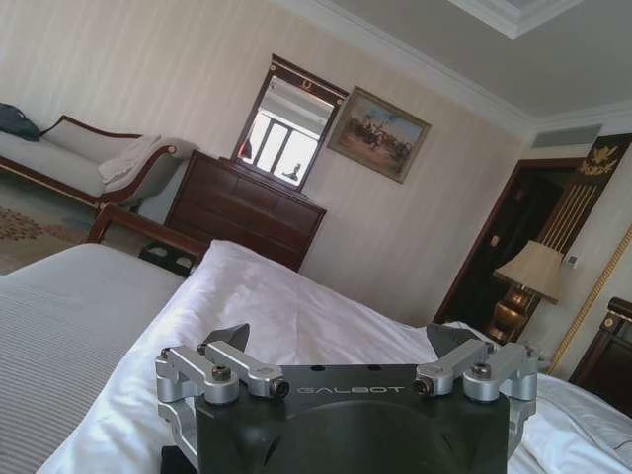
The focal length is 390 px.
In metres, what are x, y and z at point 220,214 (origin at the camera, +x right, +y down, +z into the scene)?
(-0.782, -0.219, 3.129)

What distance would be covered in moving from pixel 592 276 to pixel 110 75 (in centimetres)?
394.6

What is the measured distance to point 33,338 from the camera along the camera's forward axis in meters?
0.872

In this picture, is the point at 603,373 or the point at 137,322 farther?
the point at 603,373

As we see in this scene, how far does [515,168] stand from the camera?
3740mm

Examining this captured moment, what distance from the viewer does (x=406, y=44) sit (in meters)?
3.416

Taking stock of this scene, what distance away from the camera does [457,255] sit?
3900mm

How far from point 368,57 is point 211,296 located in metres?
3.056

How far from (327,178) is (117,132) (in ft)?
6.192

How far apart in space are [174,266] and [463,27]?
2.705 meters

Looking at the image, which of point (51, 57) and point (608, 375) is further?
point (51, 57)

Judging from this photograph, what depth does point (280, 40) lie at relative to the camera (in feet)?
11.064

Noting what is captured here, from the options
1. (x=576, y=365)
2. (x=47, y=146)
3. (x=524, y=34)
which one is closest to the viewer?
(x=576, y=365)

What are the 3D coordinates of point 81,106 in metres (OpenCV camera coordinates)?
(-2.014, -1.158, 3.285)

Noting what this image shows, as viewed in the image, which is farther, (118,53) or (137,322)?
(118,53)

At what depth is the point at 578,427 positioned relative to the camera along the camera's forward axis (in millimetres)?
1084

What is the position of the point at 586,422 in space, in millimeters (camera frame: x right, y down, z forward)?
(1116, 751, 1607)

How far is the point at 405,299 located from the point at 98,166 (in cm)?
299.3

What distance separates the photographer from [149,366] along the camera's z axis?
0.708 m

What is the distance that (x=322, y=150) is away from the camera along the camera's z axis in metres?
3.576

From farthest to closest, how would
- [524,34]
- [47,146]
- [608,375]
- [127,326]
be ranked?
[47,146] > [524,34] > [608,375] > [127,326]

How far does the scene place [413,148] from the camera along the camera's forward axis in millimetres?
3656

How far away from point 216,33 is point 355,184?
1.781 meters
